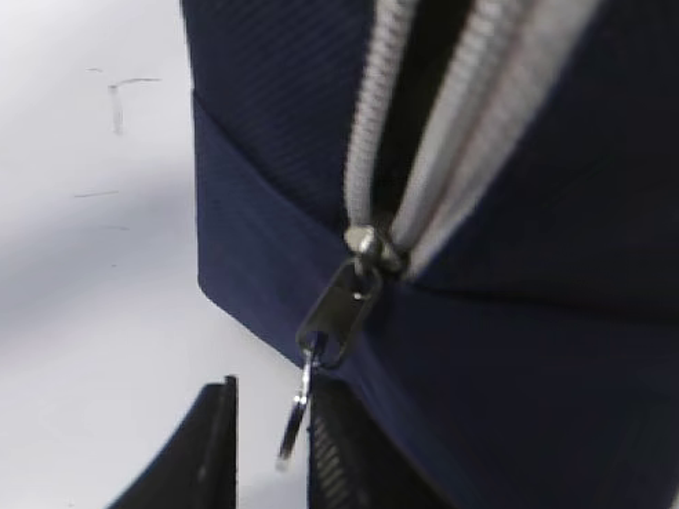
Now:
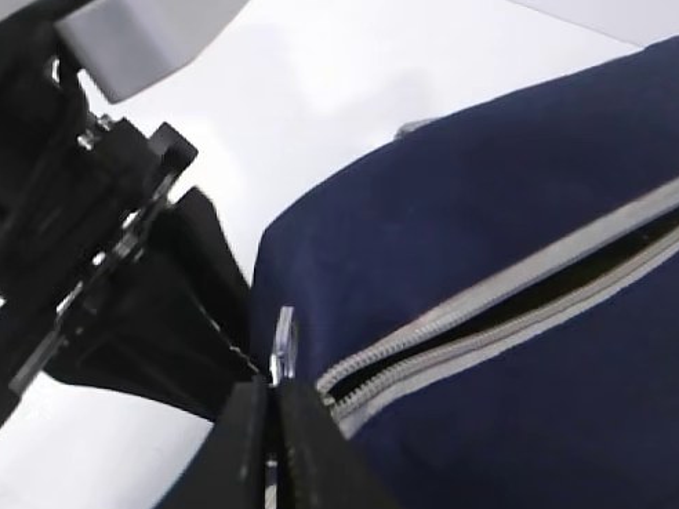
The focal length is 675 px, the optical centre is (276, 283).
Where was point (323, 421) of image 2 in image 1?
on the gripper
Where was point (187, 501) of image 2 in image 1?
on the gripper
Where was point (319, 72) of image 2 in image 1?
out of view
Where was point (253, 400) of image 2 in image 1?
on the gripper
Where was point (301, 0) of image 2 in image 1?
out of view
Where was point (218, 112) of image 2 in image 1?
out of view
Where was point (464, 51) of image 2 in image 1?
out of view
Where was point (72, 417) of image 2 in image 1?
out of view
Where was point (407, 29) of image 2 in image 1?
out of view
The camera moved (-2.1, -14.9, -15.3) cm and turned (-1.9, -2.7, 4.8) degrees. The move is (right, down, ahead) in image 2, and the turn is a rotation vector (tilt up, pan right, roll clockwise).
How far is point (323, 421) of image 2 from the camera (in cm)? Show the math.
In image 1: it moves with the camera, so can't triangulate
Depth: about 10.0 cm
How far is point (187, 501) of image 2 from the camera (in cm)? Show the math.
In image 1: it moves with the camera, so can't triangulate
Depth: about 8.0 cm
